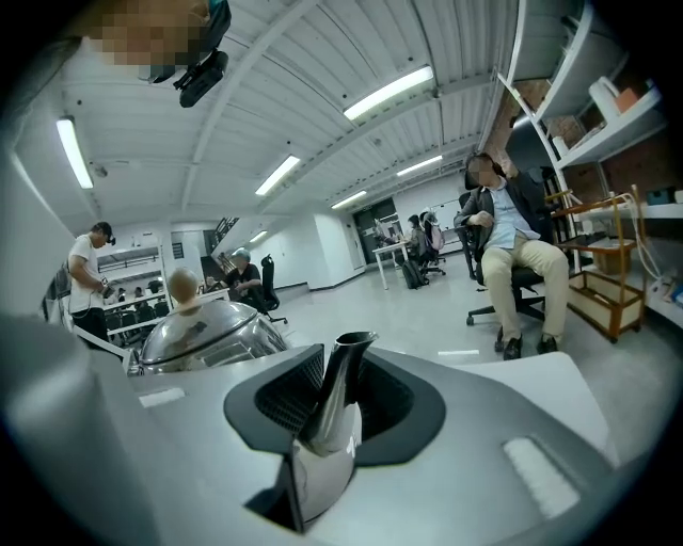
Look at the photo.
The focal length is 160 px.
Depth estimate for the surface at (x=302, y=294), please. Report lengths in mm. It's about 4966 mm away.
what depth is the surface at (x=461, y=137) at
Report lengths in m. It's 2.621 m away.
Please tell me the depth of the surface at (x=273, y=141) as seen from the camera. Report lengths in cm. Maybe 208.2 cm.
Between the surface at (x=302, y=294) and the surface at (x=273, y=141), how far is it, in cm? Roughly 405.9 cm.
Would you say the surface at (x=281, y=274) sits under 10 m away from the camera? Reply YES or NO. YES
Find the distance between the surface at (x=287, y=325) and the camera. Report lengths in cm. Estimated at 226.3 cm.
